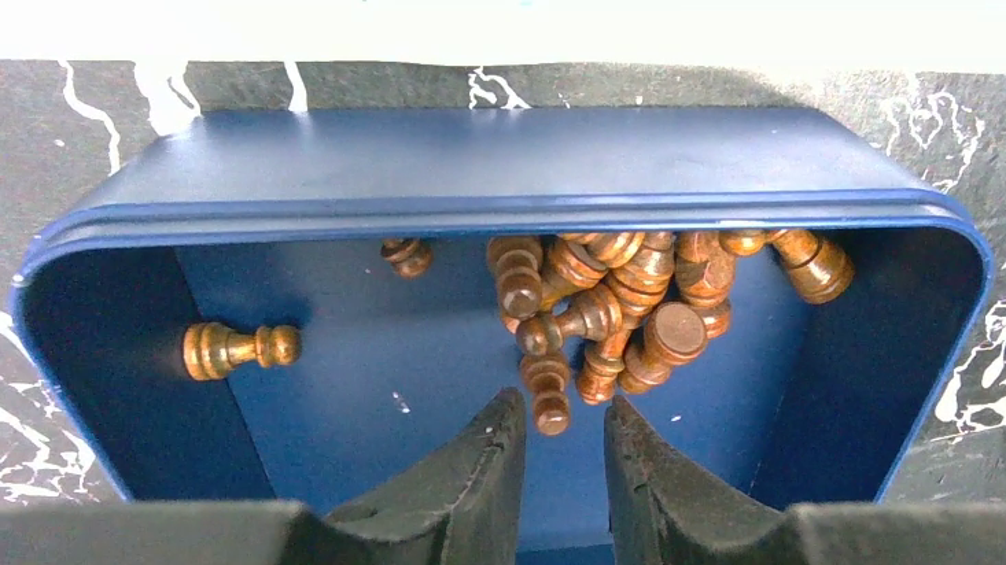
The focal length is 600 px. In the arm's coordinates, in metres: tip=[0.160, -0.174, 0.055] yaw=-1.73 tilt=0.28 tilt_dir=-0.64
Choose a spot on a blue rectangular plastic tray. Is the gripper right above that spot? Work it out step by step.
Blue rectangular plastic tray: pixel (228, 233)
Spot straight below the gripper: (546, 316)
Error right in the image ≈ -0.055 m
Error up in the image ≈ 0.060 m
Image right, in the arm's axes = (cos(yaw), sin(yaw)) = (cos(-1.73), sin(-1.73)) = (-0.159, -0.987)
Image up, in the arm's axes = (-sin(yaw), cos(yaw)) = (0.987, -0.159)
Move = error right × image right + error up × image up = -0.055 × (-0.159, -0.987) + 0.060 × (0.987, -0.159) = (0.068, 0.045) m
New position = tip + move = (0.160, -0.174) + (0.068, 0.045) = (0.228, -0.129) m
Length of the move = √(0.068² + 0.045²) = 0.082 m
Lined up (within 0.02 m)? 0.082 ≥ 0.02, so no
